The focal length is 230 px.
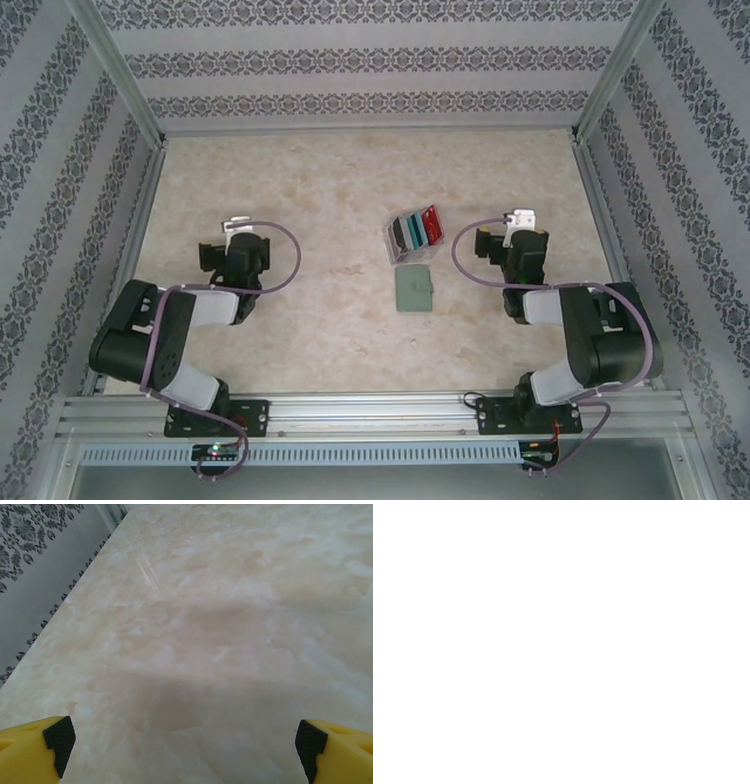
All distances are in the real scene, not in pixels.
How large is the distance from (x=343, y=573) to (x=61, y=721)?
0.745 ft

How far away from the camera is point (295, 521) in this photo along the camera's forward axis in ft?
0.824

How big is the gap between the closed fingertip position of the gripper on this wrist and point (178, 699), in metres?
0.078

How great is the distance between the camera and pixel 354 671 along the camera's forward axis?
144 mm

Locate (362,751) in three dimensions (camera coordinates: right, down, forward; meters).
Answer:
(0.051, 0.030, 0.065)

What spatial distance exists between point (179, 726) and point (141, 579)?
0.188 meters

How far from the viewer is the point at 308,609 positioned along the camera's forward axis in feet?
0.592

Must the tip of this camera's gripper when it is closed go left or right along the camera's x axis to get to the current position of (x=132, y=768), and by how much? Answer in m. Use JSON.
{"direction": "left", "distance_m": 0.035}

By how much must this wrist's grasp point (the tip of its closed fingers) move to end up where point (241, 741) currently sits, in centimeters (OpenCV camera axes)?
(3.6, 2.5, 4.7)

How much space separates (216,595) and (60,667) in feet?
0.572

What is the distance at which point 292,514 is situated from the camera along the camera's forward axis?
26.0cm

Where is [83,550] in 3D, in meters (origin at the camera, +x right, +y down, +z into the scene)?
(-0.180, -0.175, 0.416)

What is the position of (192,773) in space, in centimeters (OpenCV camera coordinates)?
(0.6, 7.8, 13.9)

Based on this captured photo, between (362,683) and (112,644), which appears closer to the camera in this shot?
(362,683)

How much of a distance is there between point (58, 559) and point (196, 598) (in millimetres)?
273

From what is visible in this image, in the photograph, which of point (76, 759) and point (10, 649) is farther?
point (10, 649)

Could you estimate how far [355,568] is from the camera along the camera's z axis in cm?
18.9

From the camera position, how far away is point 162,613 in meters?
0.232

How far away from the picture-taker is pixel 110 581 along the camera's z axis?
0.299 m

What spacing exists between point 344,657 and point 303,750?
0.092m

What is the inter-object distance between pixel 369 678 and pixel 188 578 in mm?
182

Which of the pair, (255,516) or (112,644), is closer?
(112,644)

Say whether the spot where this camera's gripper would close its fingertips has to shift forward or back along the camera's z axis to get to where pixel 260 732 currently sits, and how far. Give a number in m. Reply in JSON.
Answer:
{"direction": "forward", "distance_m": 0.047}

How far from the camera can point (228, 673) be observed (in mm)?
170

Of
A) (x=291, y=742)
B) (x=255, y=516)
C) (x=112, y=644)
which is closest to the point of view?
(x=291, y=742)

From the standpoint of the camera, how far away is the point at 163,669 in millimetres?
192

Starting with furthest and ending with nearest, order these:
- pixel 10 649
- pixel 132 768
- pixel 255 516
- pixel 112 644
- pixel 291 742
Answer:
1. pixel 10 649
2. pixel 255 516
3. pixel 112 644
4. pixel 132 768
5. pixel 291 742
